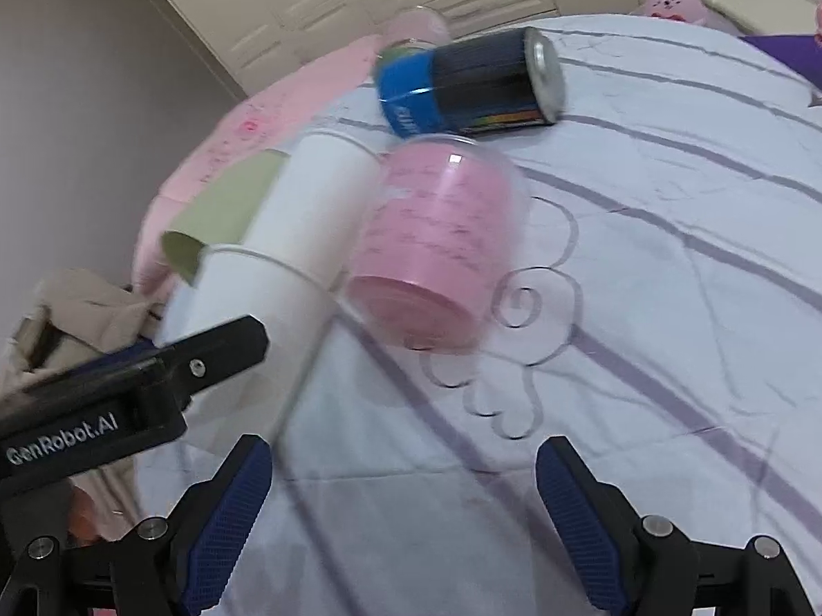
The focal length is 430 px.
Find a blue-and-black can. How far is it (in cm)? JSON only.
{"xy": [496, 81], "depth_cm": 20.6}
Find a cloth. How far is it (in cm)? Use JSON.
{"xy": [722, 309], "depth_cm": 12.2}
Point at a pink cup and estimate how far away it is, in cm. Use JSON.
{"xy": [434, 253], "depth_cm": 14.2}
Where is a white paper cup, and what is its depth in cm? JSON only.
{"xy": [307, 225], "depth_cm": 20.4}
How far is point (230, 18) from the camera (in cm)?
152.6
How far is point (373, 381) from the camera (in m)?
0.185
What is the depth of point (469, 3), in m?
1.422
